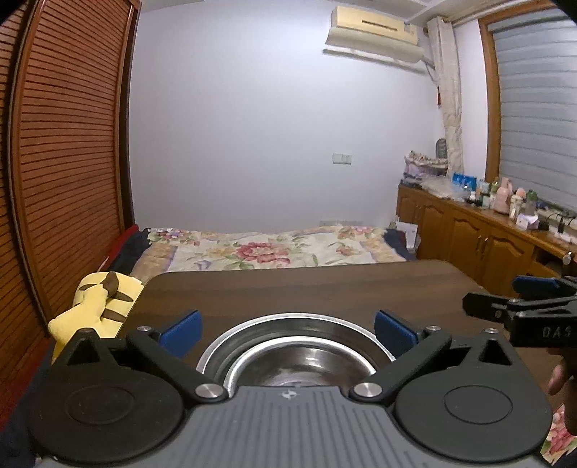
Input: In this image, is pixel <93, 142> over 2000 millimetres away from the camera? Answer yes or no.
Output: No.
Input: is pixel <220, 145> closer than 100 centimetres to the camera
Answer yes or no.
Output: No.
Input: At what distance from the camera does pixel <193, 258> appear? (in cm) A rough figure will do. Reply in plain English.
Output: Pixel <193, 258> lies at roughly 120 centimetres from the camera.
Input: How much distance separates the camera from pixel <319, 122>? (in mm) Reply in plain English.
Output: Pixel <319, 122> appears at a camera distance of 2064 millimetres.
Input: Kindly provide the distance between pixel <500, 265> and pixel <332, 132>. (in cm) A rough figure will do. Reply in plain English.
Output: The vector from pixel <500, 265> to pixel <332, 132> has a length of 165 centimetres.
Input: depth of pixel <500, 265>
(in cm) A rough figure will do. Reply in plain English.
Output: The range from the camera to pixel <500, 265> is 119 centimetres.
